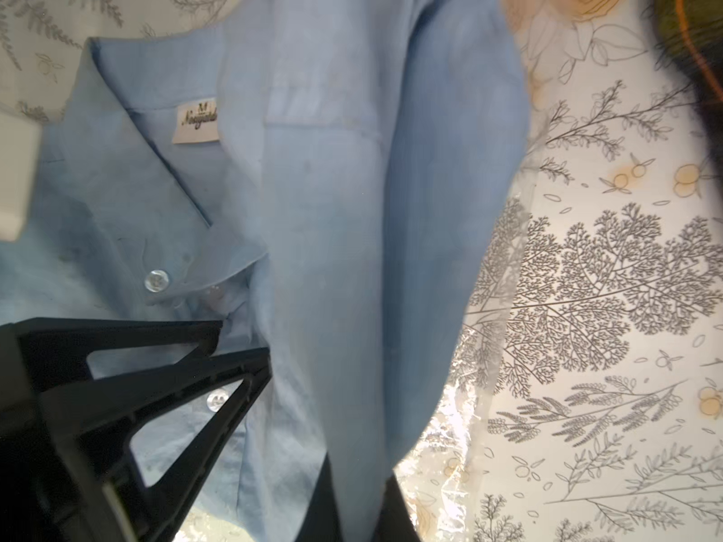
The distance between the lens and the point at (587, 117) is 0.159 m.
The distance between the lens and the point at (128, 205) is 0.174 m.
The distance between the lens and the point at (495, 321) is 0.180 m.
